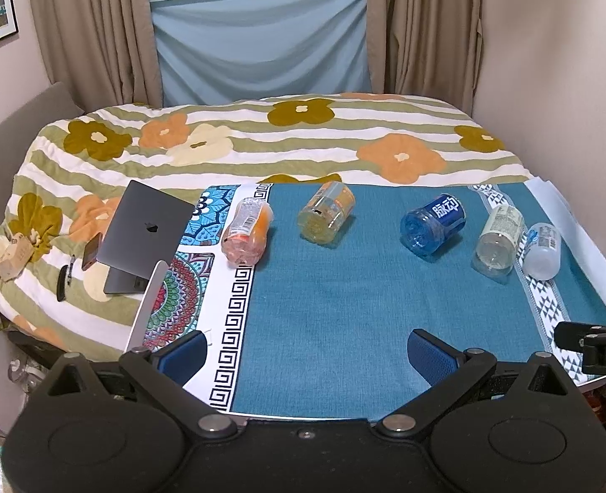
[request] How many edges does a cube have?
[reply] Twelve edges
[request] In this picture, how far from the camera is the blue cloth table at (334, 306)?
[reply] 37.6 cm.
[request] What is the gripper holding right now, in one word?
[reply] Nothing
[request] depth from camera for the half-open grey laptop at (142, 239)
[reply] 66.4 cm.
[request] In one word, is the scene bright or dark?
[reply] Bright
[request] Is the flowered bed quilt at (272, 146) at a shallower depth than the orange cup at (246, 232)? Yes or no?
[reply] No.
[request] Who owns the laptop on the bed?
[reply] I can't tell from the photo who owns the laptop.
